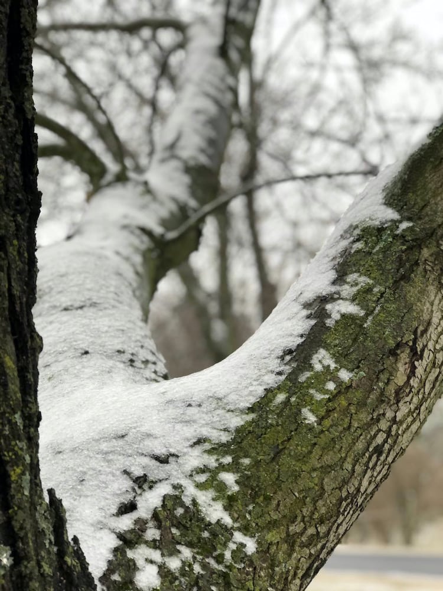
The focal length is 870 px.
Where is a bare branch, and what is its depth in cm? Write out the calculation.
Location: (253, 189)
Edge pixels: (164, 233), (373, 168)
Size in pixels = sqrt((373 - 164)^2 + (233 - 168)^2) = 219 px
Real size ≈ 60.0 cm
Distance from the camera = focal length * real size / size in pixels = 870 * 60.0 / 219 = 238.4 cm
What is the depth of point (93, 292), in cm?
189.9
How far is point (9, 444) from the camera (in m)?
1.17
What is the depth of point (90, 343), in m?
1.74
